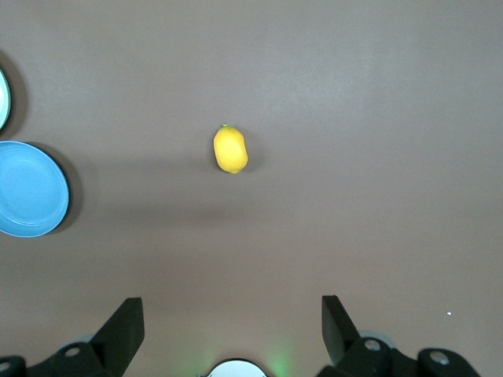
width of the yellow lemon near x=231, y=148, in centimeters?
5.8 cm
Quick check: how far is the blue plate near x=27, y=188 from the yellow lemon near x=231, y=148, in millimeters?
428 mm
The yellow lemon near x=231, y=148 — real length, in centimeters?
9.3 cm
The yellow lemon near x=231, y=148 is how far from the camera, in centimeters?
53.5 cm
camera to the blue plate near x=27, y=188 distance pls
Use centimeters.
60.7 cm
